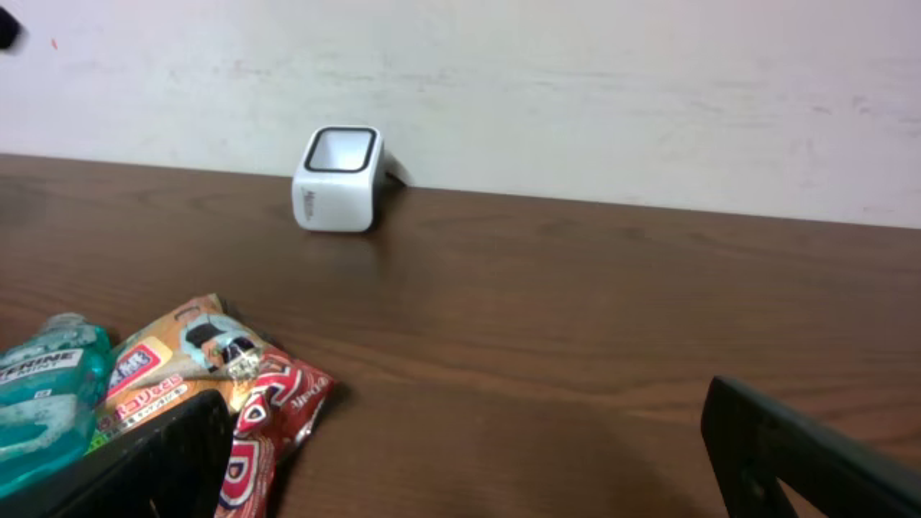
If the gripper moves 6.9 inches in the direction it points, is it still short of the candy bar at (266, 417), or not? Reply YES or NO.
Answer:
NO
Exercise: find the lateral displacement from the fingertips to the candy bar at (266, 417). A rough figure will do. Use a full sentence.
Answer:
To line the gripper up with the candy bar at (266, 417), it needs to move 4 inches to the left.
